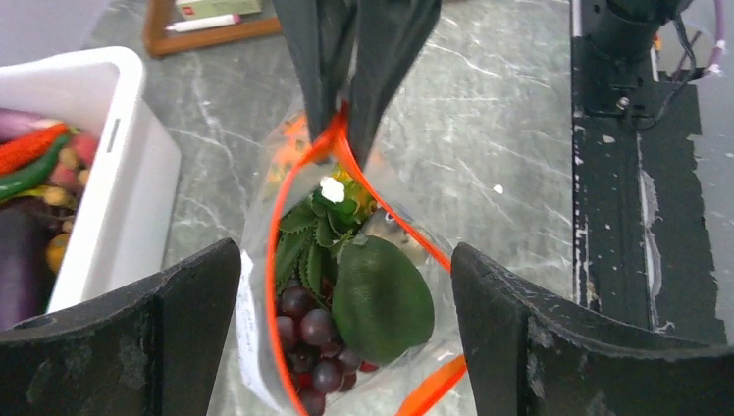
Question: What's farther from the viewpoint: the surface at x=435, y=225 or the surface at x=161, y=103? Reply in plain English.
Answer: Between the surface at x=435, y=225 and the surface at x=161, y=103, the object deeper in the scene is the surface at x=161, y=103.

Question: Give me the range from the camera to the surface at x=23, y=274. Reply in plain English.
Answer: The z-distance from the camera to the surface at x=23, y=274 is 38.6cm.

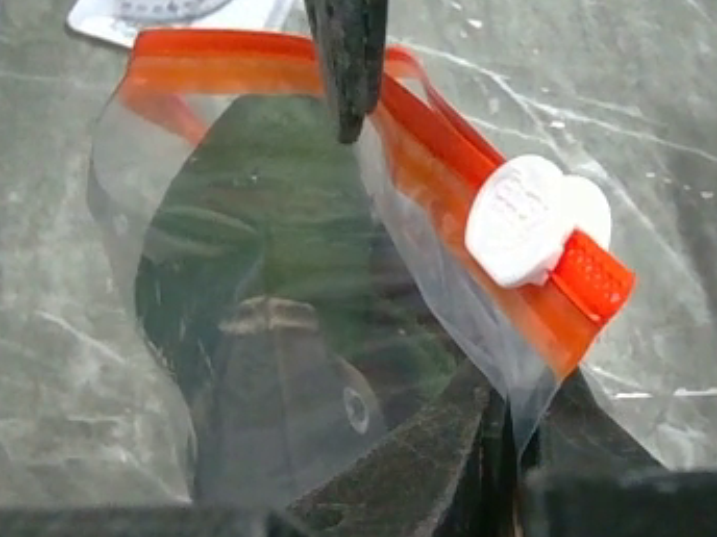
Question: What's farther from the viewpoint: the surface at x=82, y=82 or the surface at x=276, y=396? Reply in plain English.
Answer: Between the surface at x=82, y=82 and the surface at x=276, y=396, the object deeper in the scene is the surface at x=82, y=82.

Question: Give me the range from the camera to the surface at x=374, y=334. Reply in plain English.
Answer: The z-distance from the camera to the surface at x=374, y=334 is 16.1cm.

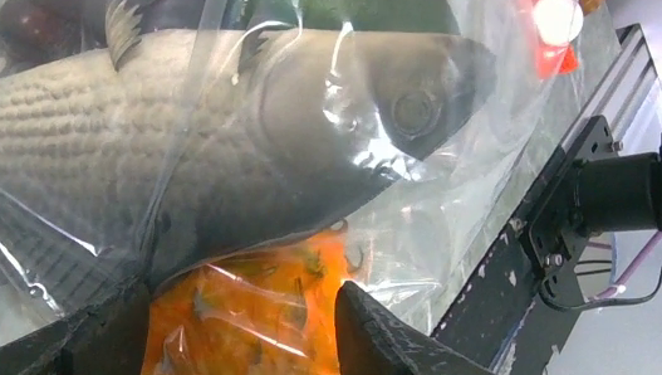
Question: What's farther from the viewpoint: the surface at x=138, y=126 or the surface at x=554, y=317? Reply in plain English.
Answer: Between the surface at x=138, y=126 and the surface at x=554, y=317, the object deeper in the scene is the surface at x=554, y=317.

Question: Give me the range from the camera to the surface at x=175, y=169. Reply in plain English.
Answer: The z-distance from the camera to the surface at x=175, y=169 is 13.2cm.

